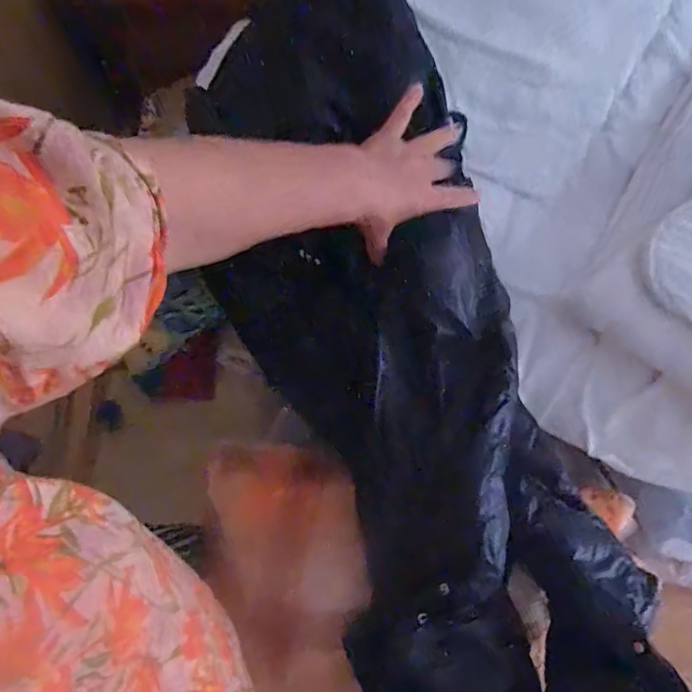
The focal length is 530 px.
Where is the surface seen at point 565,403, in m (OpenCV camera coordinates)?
(0.276, 0.077, 0.650)

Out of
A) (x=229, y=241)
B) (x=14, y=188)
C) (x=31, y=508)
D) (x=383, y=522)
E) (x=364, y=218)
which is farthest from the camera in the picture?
(x=383, y=522)

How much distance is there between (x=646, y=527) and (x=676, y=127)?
1.737 ft

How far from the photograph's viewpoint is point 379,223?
48.6 centimetres

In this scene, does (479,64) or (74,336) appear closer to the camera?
(74,336)

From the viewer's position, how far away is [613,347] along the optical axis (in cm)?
61.8

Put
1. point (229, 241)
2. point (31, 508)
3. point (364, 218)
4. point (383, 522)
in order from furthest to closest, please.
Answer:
point (383, 522) → point (364, 218) → point (229, 241) → point (31, 508)

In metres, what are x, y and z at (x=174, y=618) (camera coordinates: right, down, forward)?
(-0.113, 0.182, 0.331)

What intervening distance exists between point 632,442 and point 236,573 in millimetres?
515

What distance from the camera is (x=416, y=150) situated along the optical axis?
0.54 meters

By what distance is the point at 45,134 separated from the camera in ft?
0.81

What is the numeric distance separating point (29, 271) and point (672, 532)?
2.725ft

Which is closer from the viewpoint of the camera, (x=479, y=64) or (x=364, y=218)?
(x=364, y=218)

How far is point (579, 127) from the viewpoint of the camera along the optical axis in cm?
68.0

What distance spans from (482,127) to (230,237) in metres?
0.44

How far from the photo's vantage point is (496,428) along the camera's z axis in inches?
20.19

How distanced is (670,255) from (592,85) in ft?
0.77

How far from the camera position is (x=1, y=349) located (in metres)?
0.24

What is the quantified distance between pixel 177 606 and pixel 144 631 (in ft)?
0.14

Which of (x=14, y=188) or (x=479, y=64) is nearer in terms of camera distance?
(x=14, y=188)

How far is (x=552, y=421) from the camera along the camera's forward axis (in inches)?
25.84

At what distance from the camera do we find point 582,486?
67.6cm

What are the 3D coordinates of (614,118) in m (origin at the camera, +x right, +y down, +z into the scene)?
(0.323, -0.264, 0.672)
